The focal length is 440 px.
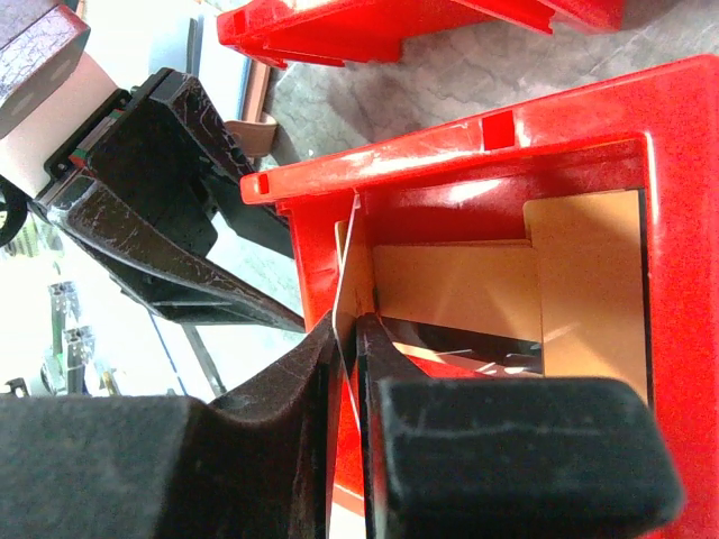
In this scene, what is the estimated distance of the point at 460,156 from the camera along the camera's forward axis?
9.4cm

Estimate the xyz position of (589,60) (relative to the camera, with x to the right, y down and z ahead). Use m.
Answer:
(0.072, -0.067, 0.143)

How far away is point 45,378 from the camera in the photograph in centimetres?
106.5

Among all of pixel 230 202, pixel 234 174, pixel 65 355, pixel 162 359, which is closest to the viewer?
pixel 234 174

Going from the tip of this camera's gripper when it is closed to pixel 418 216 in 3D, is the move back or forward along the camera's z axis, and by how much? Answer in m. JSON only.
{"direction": "forward", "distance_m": 0.053}

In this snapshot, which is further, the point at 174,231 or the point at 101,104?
the point at 174,231

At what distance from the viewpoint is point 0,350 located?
1112 mm

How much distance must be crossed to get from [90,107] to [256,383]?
0.16 metres

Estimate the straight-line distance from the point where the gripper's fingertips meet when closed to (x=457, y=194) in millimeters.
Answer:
71

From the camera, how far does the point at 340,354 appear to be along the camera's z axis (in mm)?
122

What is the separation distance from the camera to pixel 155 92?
192 mm

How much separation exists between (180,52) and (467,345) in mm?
281

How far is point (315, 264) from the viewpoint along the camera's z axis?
21.0 centimetres

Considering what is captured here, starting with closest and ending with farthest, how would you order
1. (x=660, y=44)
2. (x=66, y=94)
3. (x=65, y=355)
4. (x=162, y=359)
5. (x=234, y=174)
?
(x=660, y=44) < (x=66, y=94) < (x=234, y=174) < (x=162, y=359) < (x=65, y=355)

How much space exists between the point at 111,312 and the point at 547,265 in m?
0.71

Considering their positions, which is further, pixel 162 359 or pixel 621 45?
pixel 162 359

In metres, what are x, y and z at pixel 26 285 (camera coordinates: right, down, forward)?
(-0.911, 0.052, 1.165)

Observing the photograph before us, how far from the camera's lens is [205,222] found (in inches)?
10.02

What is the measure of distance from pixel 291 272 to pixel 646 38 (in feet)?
0.72

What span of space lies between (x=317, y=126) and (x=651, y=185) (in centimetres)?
20.0

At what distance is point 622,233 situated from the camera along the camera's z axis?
13.9 cm

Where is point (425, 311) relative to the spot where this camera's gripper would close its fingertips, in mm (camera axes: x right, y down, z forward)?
(29, 4, 54)

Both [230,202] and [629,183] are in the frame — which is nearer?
[629,183]

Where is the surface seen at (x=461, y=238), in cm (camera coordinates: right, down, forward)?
(4.0, -1.2, 18.8)

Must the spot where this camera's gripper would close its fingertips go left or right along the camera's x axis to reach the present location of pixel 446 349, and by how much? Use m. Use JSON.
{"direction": "right", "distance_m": 0.039}

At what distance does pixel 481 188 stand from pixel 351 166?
2.99 inches

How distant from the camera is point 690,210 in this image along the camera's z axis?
0.07 m
